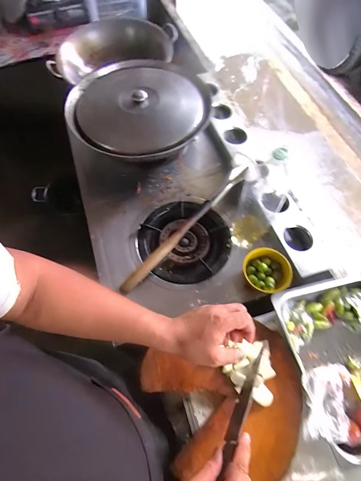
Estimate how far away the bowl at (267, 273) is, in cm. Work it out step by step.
Edges: (242, 271), (293, 271)
Actual size ≈ 12.7 cm
Size in the image = 293 − 242 = 51 px
Focal length ≈ 270 px
Distance from the camera = focal length × actual size / size in the image = 270 × 12.7 / 51 = 67.2 cm
